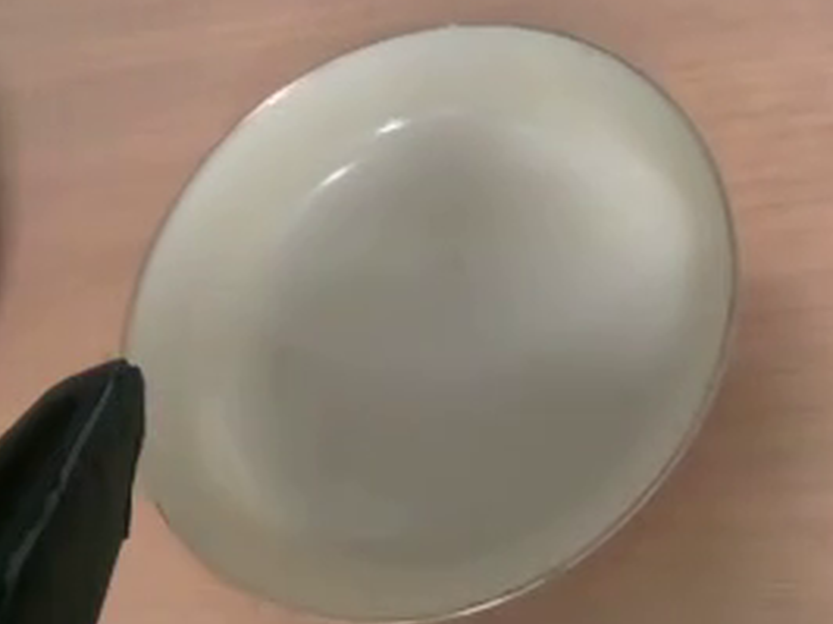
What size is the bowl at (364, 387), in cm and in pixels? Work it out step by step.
True size: about 15.5 cm
Edge pixels: (198, 555), (660, 92)
Apparent size = sqrt((660 - 198)^2 + (555 - 92)^2) = 654 px
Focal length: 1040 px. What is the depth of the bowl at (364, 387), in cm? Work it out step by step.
Distance = focal length * true size / apparent size = 1040 * 15.5 / 654 = 24.6 cm
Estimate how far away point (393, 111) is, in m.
0.285
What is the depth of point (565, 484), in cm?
23.9
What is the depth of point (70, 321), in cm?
30.9
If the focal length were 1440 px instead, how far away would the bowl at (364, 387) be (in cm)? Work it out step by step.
Distance = focal length * true size / apparent size = 1440 * 15.5 / 654 = 34.1 cm
